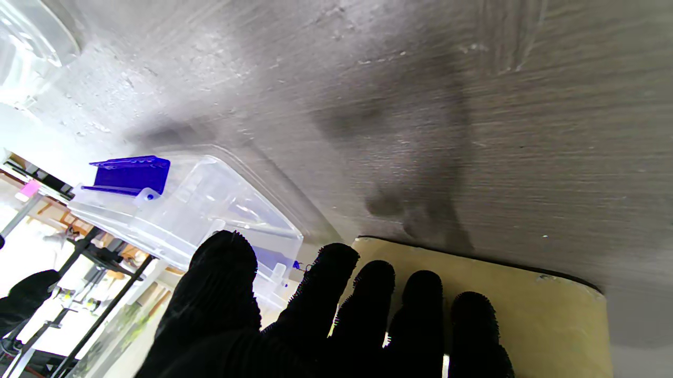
Question: What distance is the spot at pixel (x=347, y=102) from the camera at? In mm, please.
Answer: 99 millimeters

Question: Say the depth of the spot at pixel (x=598, y=342). In mm, please.
Answer: 115 millimeters

Question: quick q: the spot at pixel (x=77, y=37) farther from cam than the spot at pixel (x=56, y=140)? (yes/no)
Answer: No

Question: In terms of distance from the camera, by what margin does the spot at pixel (x=80, y=64) exceed the spot at pixel (x=536, y=61)? In mm, please.
Answer: 95 millimeters

Question: Would you say the spot at pixel (x=364, y=157) sits under 200 millimeters away from the camera? (yes/no)
Answer: Yes

